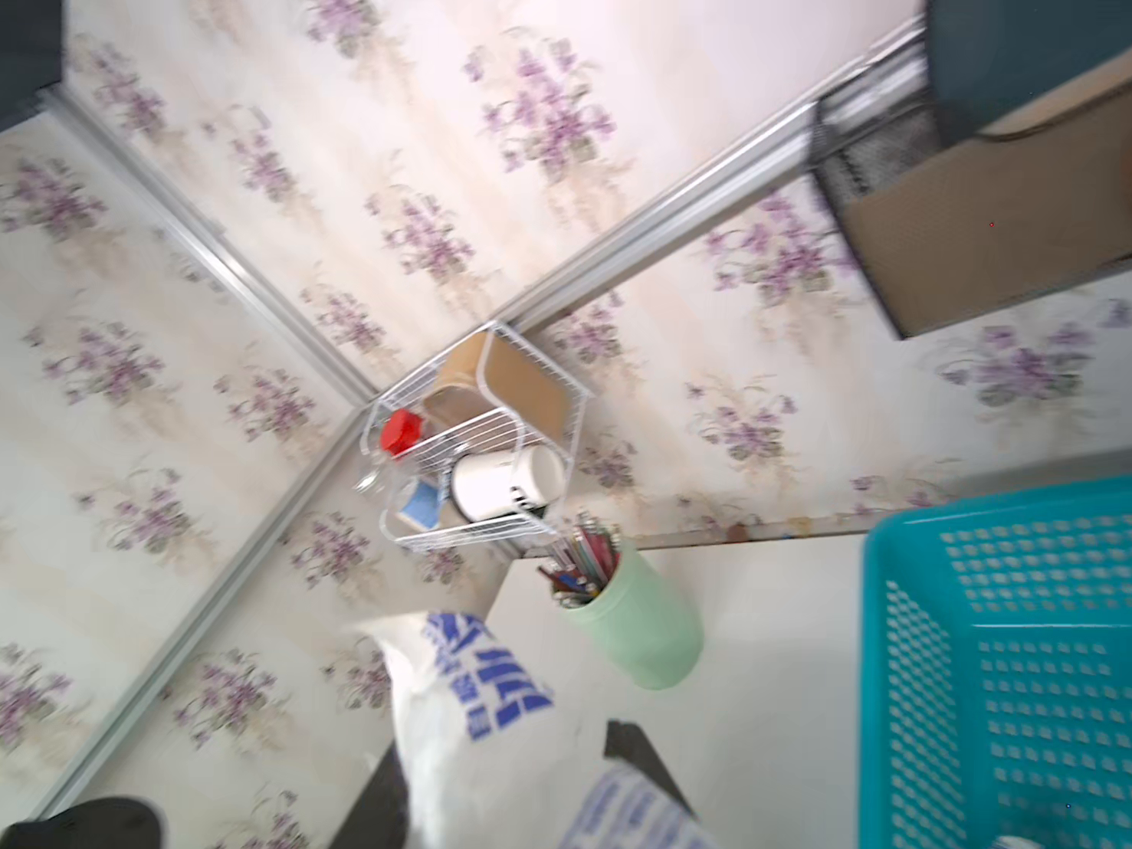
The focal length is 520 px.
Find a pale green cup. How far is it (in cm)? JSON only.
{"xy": [642, 624], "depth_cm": 54.8}
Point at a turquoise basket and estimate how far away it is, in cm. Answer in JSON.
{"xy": [1051, 681], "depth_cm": 37.2}
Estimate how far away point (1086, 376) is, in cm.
40.5
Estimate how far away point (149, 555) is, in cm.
68.0
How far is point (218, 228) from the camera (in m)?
0.75
